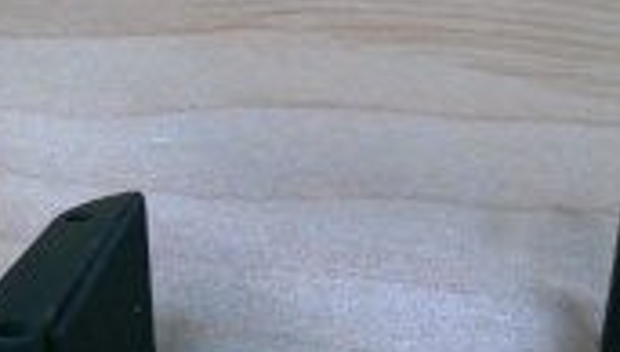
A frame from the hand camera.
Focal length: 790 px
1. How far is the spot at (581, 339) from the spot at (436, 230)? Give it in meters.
Straight line: 0.025m.
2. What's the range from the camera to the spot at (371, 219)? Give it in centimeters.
That's 11.6cm.
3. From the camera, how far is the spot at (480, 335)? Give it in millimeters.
Looks like 106mm.
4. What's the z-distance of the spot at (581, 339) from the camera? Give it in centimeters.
10.6cm.
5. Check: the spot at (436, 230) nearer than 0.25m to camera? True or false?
true
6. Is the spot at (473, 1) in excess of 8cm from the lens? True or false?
true
